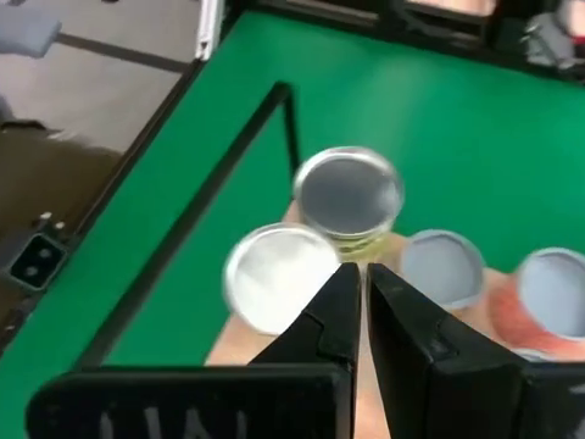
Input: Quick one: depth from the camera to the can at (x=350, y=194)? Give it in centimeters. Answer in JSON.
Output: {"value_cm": 25.3}
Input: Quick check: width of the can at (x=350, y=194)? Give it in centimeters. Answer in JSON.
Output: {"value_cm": 7.0}
